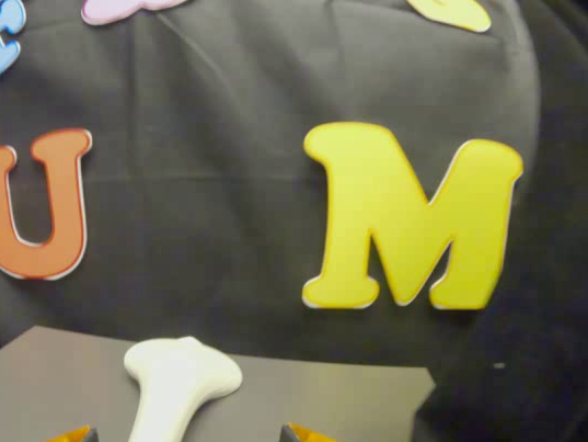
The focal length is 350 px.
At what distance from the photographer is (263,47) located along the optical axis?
484 millimetres

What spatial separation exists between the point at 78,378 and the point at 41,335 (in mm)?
142

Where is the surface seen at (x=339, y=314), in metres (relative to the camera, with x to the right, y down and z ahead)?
(0.075, 0.159, 0.527)

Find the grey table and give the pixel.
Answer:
[330, 405]

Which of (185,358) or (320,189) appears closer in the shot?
(185,358)

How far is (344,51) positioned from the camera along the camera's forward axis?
50.1 cm

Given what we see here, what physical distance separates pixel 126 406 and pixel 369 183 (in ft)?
1.44

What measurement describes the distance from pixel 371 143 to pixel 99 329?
1.800ft

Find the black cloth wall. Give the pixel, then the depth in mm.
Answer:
[198,224], 494 mm

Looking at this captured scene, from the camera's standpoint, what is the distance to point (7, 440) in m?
0.14

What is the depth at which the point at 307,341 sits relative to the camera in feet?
1.73

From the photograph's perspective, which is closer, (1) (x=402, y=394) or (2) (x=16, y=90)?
(1) (x=402, y=394)

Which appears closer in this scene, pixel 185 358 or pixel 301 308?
pixel 185 358

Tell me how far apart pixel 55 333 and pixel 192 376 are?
0.808ft

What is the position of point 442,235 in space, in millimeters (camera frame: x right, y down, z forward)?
(234, 12, 515)

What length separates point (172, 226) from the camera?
1.605ft

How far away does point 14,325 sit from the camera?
0.46m

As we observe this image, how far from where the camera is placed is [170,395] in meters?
0.22

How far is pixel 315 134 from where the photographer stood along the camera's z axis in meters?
0.50
